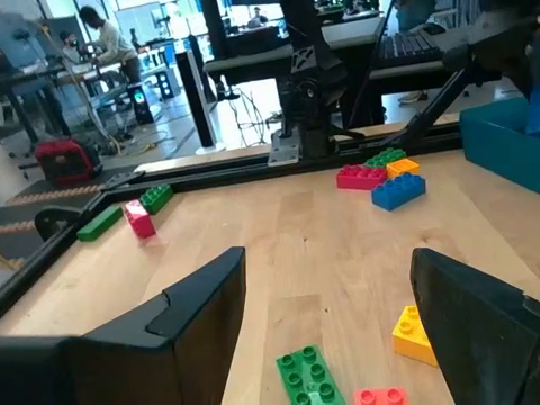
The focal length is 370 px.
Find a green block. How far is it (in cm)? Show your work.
Location: (89, 232)
Opposite edges: (81, 240), (121, 207)
Apparent size = √((121 − 81)² + (240 − 207)²) = 52 px
True size ≈ 7.8 cm
Distance = focal length × true size / apparent size = 370 × 7.8 / 52 = 55.5 cm
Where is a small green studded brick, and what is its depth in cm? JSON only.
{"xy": [156, 196], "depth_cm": 56.5}
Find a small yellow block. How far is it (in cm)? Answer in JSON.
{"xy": [412, 344], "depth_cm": 25.6}
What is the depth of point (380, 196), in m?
0.450
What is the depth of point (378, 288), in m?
0.332
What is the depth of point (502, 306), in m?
0.068
